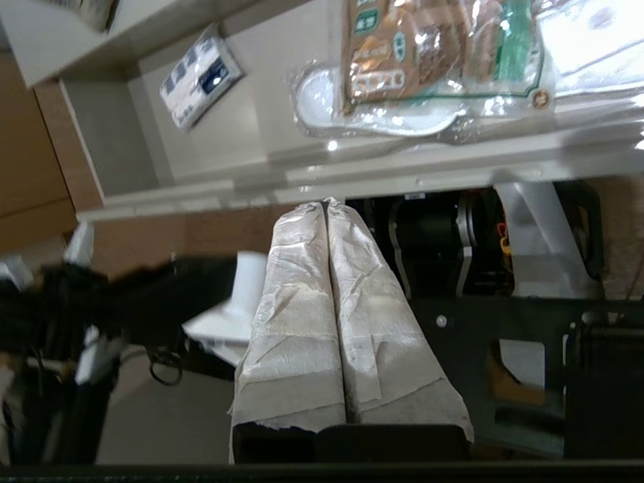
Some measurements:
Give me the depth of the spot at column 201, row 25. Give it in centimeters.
about 76.3 centimeters
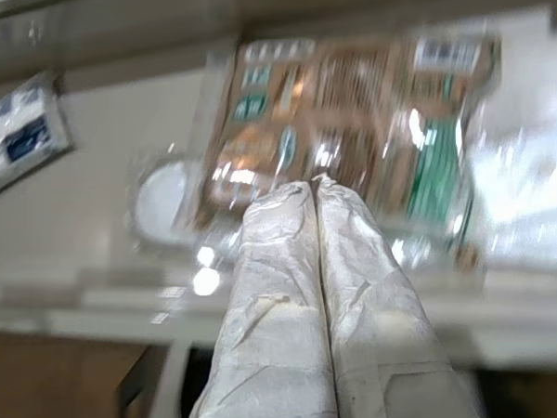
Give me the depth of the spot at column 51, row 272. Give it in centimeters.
about 76.3 centimeters
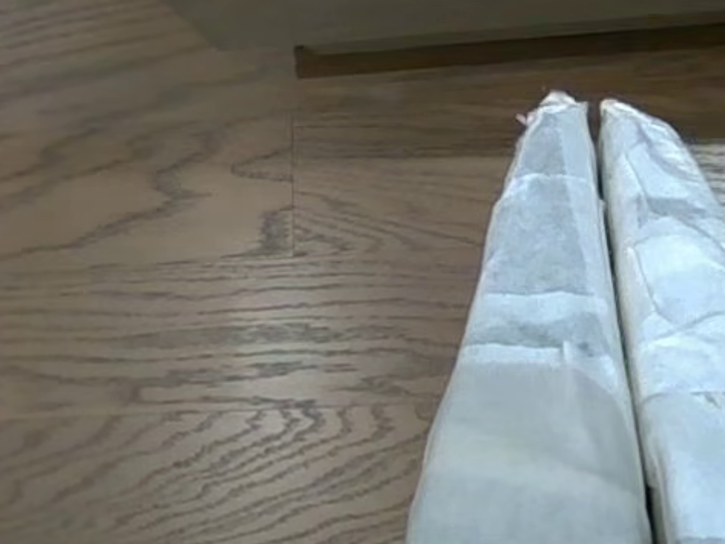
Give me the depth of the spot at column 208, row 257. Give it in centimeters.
about 91.1 centimeters
